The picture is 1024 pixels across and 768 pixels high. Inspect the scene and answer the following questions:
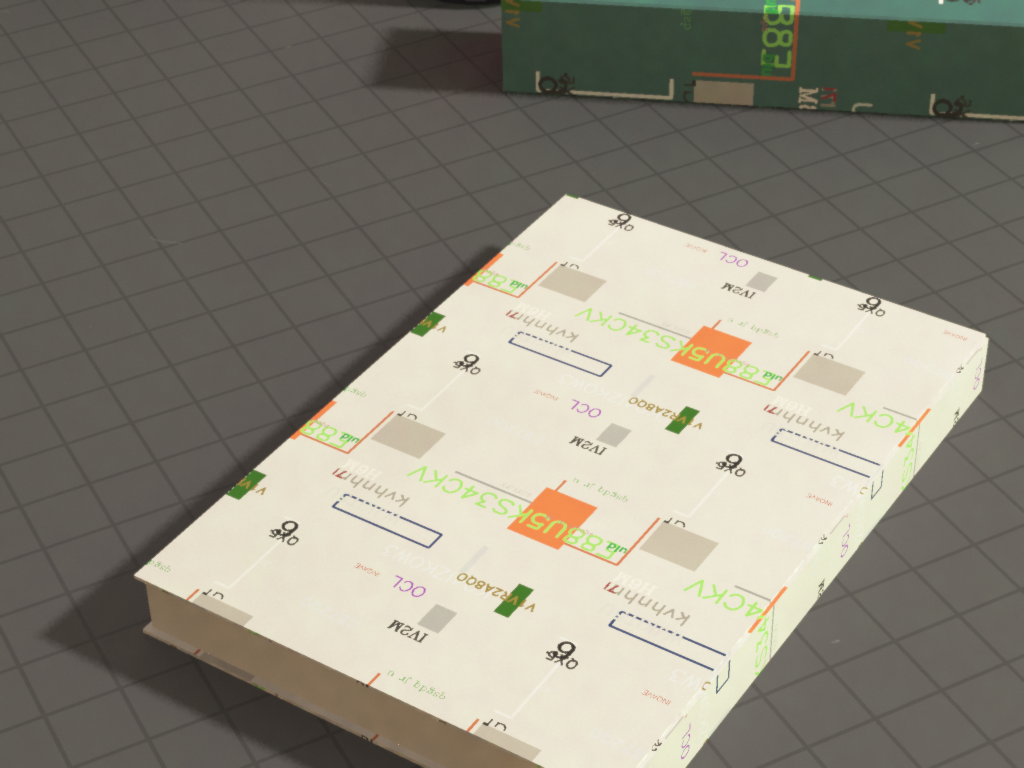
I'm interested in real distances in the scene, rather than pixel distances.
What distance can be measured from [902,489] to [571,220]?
0.443 ft

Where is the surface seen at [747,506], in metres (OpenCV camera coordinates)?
(0.059, 0.031, 0.575)

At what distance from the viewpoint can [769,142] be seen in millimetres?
747

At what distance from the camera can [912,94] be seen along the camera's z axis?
753 mm

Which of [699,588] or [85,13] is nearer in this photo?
[699,588]

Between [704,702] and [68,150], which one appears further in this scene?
[68,150]

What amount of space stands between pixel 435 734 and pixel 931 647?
12.6 cm

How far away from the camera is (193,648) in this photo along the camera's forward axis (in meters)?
0.564

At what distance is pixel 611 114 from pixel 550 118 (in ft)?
0.067

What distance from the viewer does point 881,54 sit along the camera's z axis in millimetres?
745

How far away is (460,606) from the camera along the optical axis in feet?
1.798

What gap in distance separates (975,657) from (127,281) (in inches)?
11.11

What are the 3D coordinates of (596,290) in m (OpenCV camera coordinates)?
(0.024, -0.027, 0.650)

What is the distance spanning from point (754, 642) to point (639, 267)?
0.150 meters

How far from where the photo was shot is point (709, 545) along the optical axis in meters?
0.564

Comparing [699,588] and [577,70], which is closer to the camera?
[699,588]

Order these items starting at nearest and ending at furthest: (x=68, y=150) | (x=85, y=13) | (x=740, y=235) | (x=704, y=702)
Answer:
(x=704, y=702) → (x=740, y=235) → (x=68, y=150) → (x=85, y=13)

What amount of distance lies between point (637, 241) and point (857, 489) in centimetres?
12.4

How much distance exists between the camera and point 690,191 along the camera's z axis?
72.5 centimetres

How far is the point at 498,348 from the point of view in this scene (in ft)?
2.064

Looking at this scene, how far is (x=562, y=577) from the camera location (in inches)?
21.87

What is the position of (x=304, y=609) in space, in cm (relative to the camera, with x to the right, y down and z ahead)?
(-5.0, 5.4, 54.8)

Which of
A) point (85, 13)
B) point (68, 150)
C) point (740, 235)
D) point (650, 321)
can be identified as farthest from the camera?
point (85, 13)
